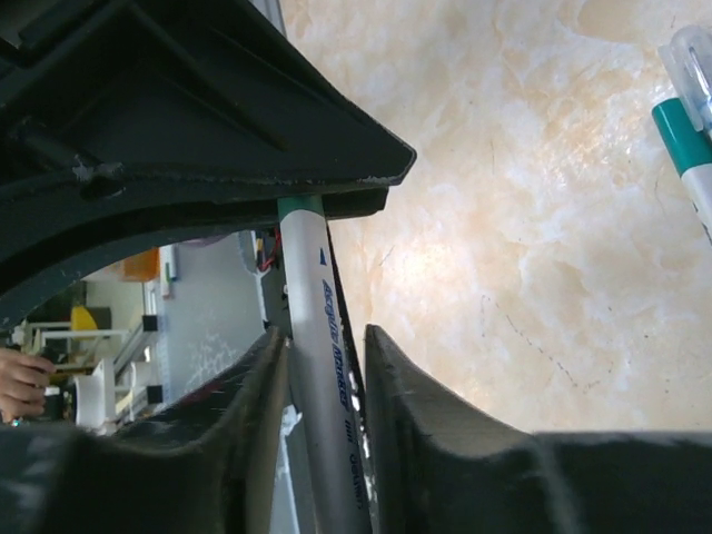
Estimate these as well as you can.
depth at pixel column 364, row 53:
14.5 inches
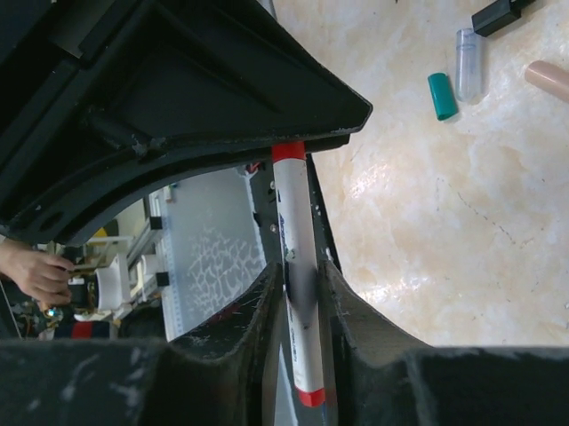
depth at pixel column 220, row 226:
22.4 inches
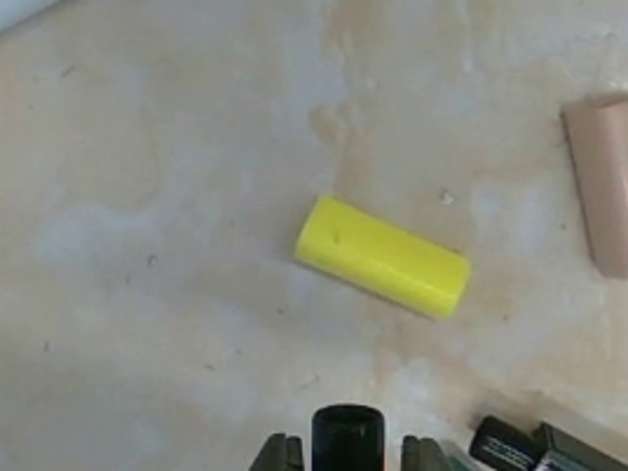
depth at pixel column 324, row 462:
4.7 inches
